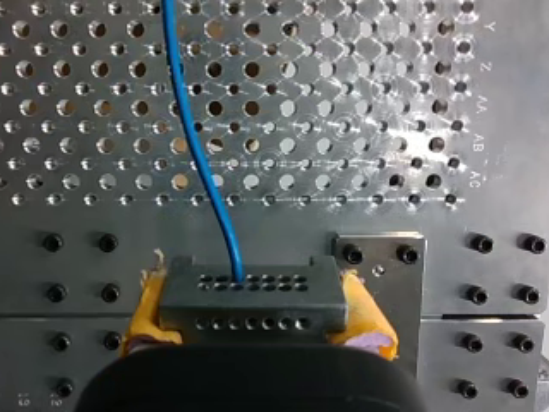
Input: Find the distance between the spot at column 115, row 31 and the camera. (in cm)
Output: About 26.9 centimetres.
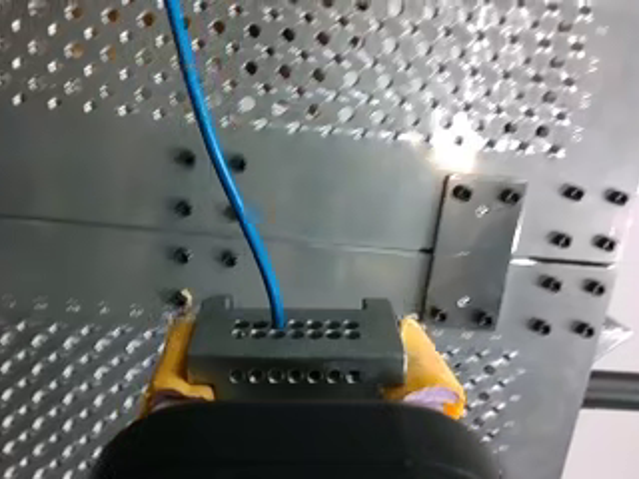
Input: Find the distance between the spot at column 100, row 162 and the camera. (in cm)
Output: About 35.6 centimetres.
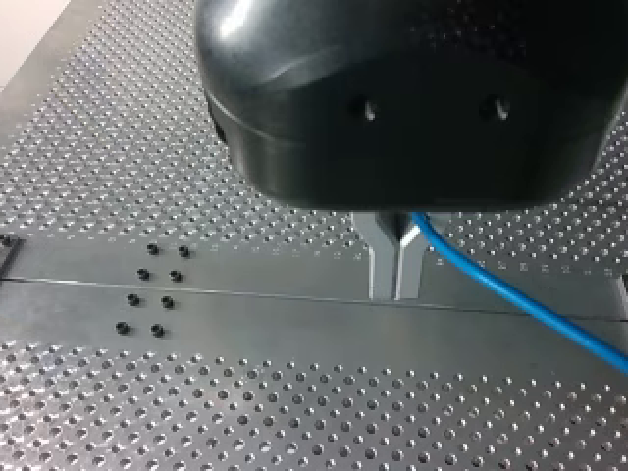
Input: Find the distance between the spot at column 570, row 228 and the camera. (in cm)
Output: About 59.3 centimetres.
